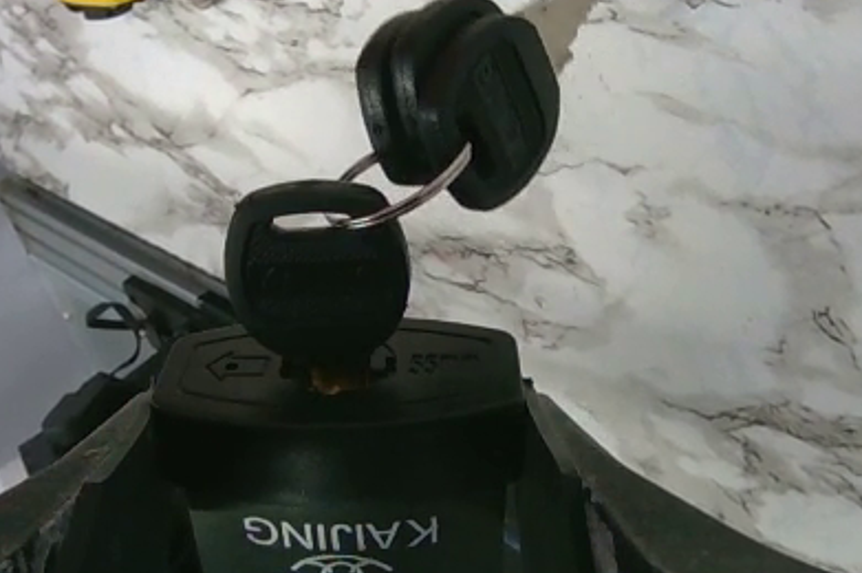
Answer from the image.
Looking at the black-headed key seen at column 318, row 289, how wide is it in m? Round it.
0.03 metres.
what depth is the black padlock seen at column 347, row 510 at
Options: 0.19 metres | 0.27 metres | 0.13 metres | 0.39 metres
0.13 metres
